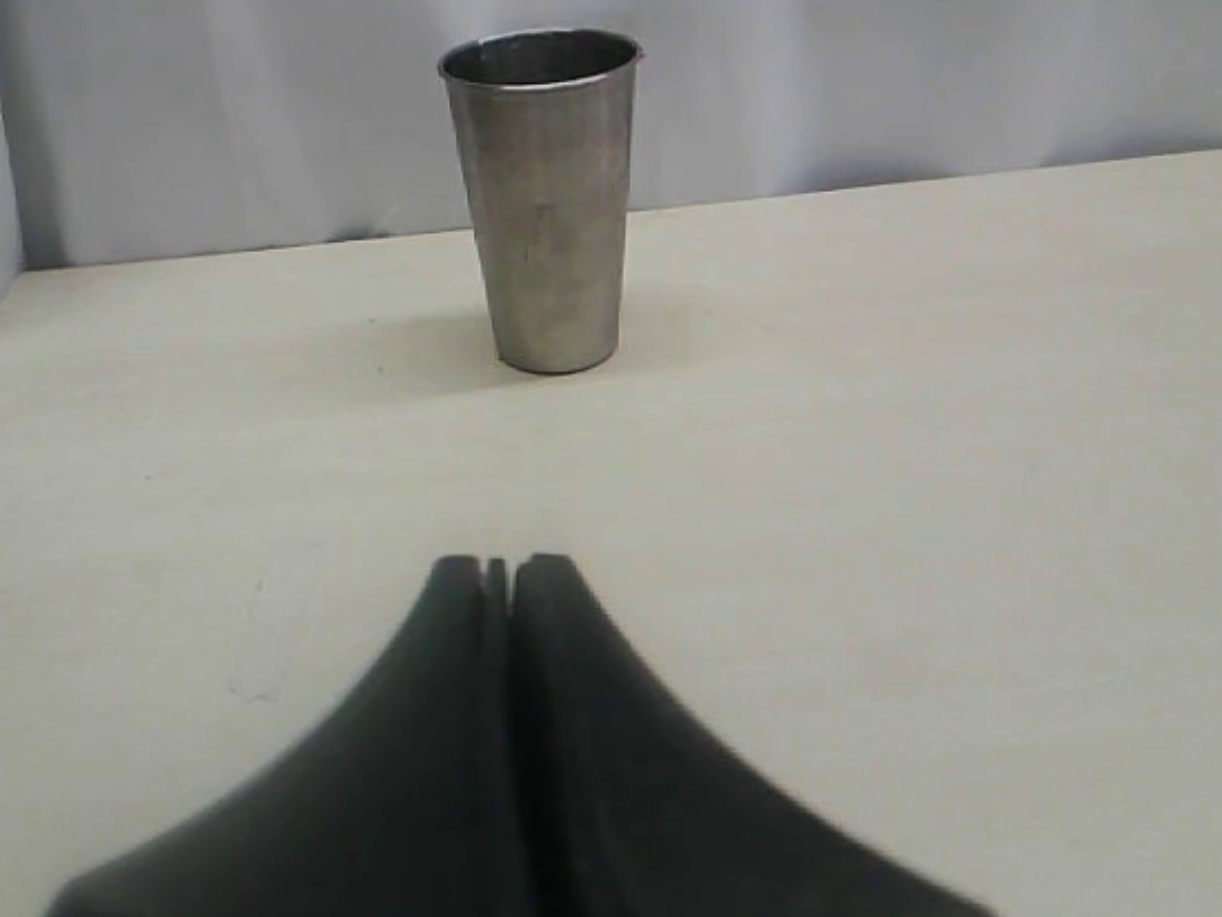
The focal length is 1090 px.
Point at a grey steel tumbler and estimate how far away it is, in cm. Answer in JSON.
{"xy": [539, 99], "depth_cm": 44.0}
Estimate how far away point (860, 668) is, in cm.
34.7
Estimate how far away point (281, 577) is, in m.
0.409
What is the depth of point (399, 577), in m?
0.402
